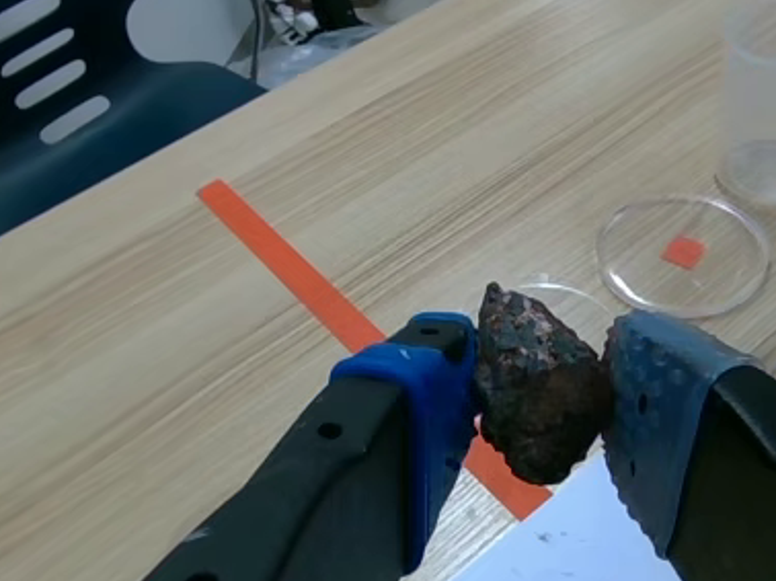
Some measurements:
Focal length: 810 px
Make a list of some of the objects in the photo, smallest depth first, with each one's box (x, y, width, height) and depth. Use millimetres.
clear petri dish: [515, 273, 101, 76], 426 mm
orange tape strip: [197, 181, 353, 338], 442 mm
clear petri dish: [597, 197, 173, 121], 443 mm

